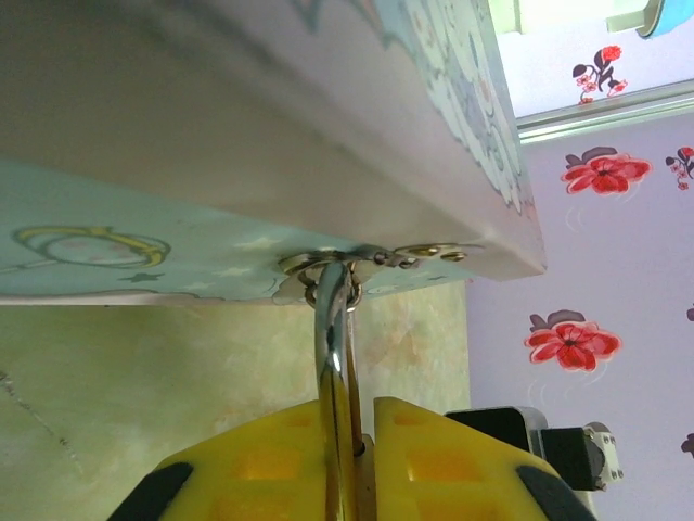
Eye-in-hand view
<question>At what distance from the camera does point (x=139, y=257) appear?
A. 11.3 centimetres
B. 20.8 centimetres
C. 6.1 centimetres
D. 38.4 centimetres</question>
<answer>C</answer>
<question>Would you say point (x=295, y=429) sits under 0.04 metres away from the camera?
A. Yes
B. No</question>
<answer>B</answer>
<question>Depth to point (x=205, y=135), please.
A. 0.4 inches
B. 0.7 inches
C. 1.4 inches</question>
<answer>C</answer>
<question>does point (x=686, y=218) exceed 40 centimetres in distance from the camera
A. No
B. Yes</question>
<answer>B</answer>
